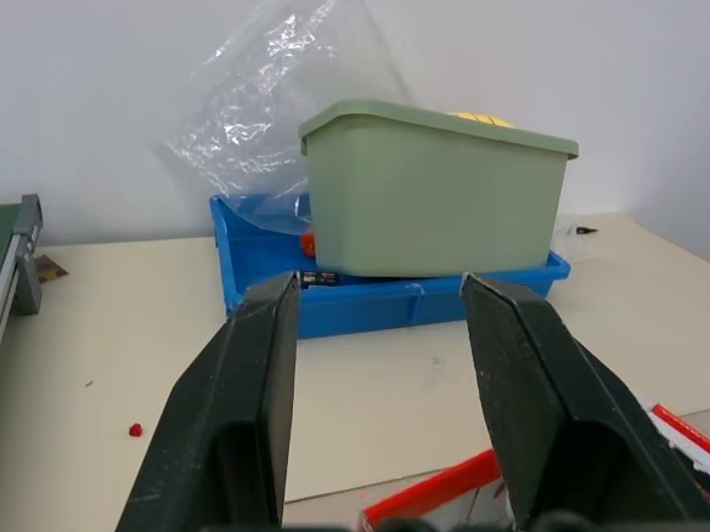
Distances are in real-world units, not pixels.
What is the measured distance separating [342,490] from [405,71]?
48.6cm

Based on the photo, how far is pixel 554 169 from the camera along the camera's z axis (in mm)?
509

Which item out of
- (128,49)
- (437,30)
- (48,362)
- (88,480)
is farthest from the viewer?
(437,30)

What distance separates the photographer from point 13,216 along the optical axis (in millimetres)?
464

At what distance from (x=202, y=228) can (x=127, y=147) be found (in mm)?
126

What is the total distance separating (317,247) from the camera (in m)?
0.47

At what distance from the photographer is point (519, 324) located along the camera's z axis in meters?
0.07

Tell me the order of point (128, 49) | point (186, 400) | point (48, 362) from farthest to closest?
point (128, 49), point (48, 362), point (186, 400)

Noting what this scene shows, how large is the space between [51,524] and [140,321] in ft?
0.66

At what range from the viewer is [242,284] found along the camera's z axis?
0.51 metres

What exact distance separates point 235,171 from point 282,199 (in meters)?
0.07

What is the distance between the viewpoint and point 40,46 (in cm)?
47.0

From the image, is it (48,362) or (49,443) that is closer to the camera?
(49,443)

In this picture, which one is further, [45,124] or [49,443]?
[45,124]

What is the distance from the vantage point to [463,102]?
63.7cm

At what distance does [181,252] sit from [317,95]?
244 mm

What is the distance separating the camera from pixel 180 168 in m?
0.55

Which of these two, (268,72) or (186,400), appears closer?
(186,400)

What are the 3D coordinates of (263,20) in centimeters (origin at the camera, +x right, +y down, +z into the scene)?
(-10.1, -27.0, 51.7)

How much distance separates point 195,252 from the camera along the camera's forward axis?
22.11 inches

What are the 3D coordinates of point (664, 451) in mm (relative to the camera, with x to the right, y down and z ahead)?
(40, 24, 62)

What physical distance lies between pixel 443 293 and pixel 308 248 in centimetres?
18.0

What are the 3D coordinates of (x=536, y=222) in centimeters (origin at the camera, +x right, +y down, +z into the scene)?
(19.0, -4.6, 50.5)
